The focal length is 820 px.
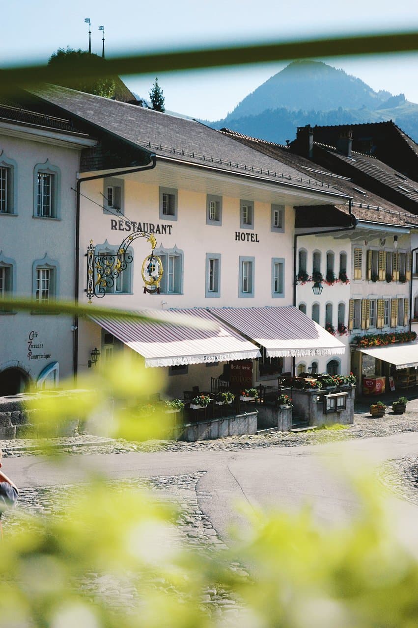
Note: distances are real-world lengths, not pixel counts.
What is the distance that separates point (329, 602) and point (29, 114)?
19867mm

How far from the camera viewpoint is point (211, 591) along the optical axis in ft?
2.57

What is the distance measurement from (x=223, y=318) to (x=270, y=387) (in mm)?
2988

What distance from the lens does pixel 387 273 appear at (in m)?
35.9

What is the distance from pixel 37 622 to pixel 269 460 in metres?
6.54

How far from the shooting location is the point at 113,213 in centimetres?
2208

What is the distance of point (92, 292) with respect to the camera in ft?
70.8

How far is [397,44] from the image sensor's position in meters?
0.48

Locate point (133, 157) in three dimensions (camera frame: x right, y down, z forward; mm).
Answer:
(-1908, -3959, 20750)

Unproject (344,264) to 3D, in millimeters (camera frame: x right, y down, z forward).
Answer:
(5327, -1966, 32438)

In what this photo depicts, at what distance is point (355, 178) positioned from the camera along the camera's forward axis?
128 feet

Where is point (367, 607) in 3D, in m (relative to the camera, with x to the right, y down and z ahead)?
(0.13, 0.24, 0.69)

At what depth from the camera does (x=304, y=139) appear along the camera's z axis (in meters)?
38.2

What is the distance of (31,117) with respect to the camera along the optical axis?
19484 mm

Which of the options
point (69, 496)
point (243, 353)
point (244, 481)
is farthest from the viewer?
point (243, 353)

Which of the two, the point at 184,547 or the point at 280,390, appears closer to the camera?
the point at 184,547

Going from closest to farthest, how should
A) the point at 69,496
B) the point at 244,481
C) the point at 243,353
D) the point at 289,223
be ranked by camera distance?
the point at 69,496 < the point at 244,481 < the point at 243,353 < the point at 289,223

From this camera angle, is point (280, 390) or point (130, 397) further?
point (280, 390)

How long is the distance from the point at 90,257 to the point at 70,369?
2958mm

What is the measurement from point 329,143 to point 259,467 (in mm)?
46635

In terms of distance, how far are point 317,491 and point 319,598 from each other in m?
0.42

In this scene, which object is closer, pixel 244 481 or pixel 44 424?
pixel 44 424

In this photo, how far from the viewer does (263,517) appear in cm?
78
